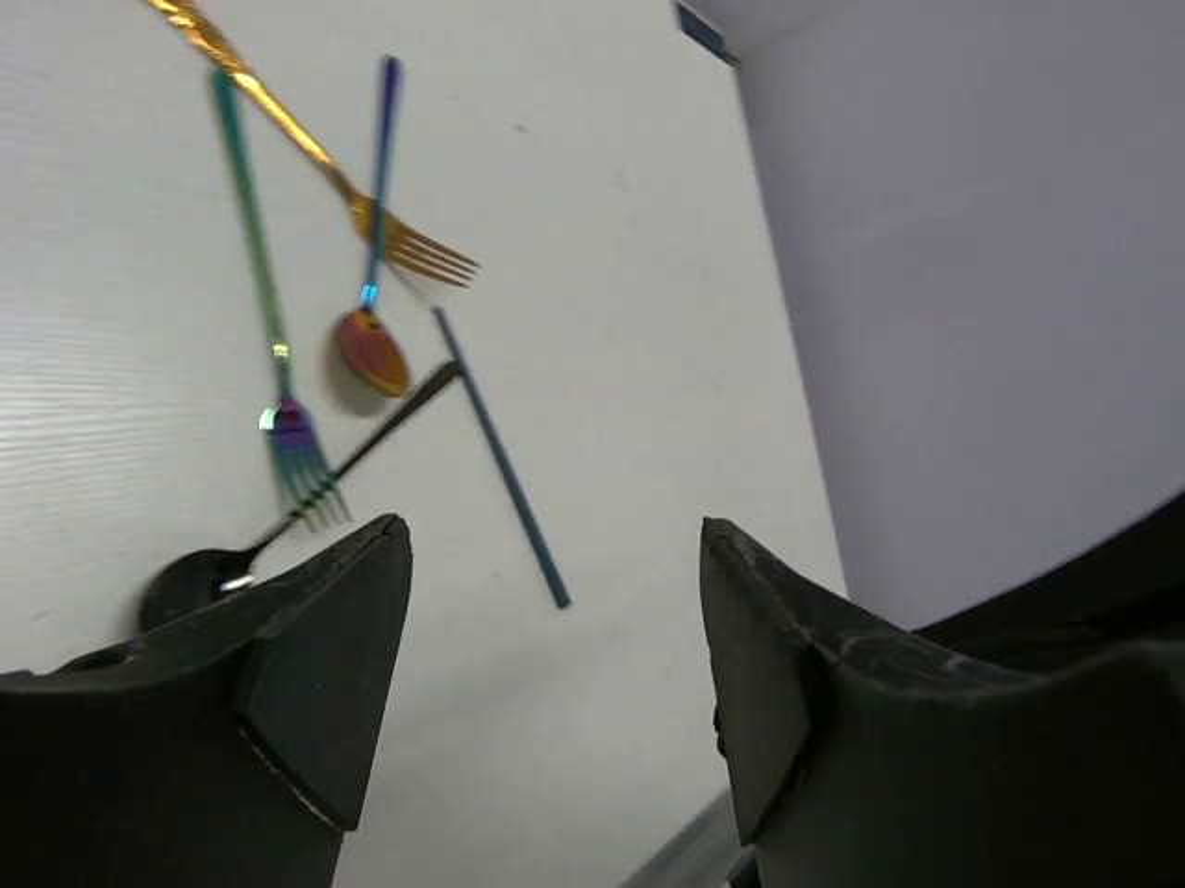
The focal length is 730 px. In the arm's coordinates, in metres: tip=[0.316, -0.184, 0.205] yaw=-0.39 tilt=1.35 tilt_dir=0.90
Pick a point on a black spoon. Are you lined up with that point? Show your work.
Black spoon: pixel (208, 574)
Going straight down, the gripper lands at: (166, 605)
Error right in the picture ~ 0.008 m
Error up in the picture ~ 0.011 m
Picture right, in the arm's axes = (cos(yaw), sin(yaw)) = (cos(-0.39), sin(-0.39)) = (0.925, -0.380)
Picture up, in the arm's axes = (-sin(yaw), cos(yaw)) = (0.380, 0.925)
Move = error right * picture right + error up * picture up = 0.008 * (0.925, -0.380) + 0.011 * (0.380, 0.925) = (0.012, 0.007) m
Target = tip + move = (0.316, -0.184) + (0.012, 0.007) = (0.328, -0.177) m
Length of the move = sqrt(0.012**2 + 0.007**2) = 0.014 m
Lined up (within 0.02 m)? 0.014 < 0.02, so yes
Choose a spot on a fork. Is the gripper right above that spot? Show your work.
Fork: pixel (413, 250)
Going straight down, the gripper lands at: (166, 605)
Error right in the picture ~ 0.090 m
Error up in the picture ~ 0.197 m
Picture right, in the arm's axes = (cos(yaw), sin(yaw)) = (cos(-0.39), sin(-0.39)) = (0.925, -0.380)
Picture up, in the arm's axes = (-sin(yaw), cos(yaw)) = (0.380, 0.925)
Move = error right * picture right + error up * picture up = 0.090 * (0.925, -0.380) + 0.197 * (0.380, 0.925) = (0.158, 0.148) m
Target = tip + move = (0.316, -0.184) + (0.158, 0.148) = (0.474, -0.036) m
Length of the move = sqrt(0.158**2 + 0.148**2) = 0.216 m
Lined up (within 0.02 m)? 0.216 >= 0.02, so no
